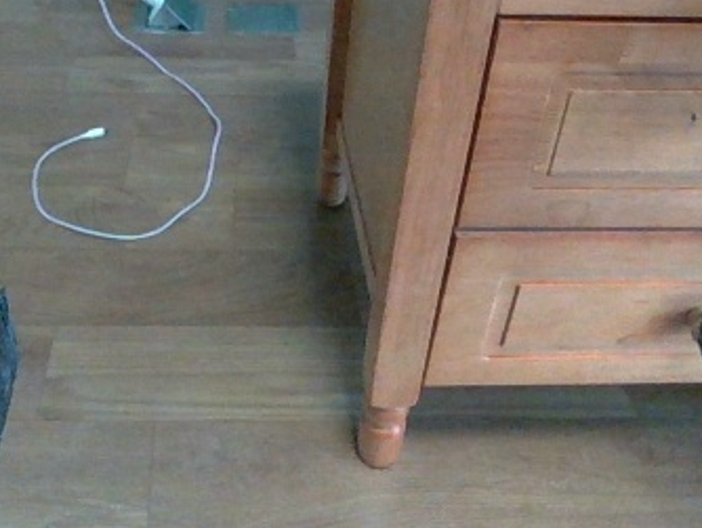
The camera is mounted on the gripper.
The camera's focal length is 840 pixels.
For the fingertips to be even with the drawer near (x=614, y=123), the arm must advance 35.9 cm.
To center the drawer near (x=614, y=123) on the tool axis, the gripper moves 20.0 cm to the right and 16.1 cm down.
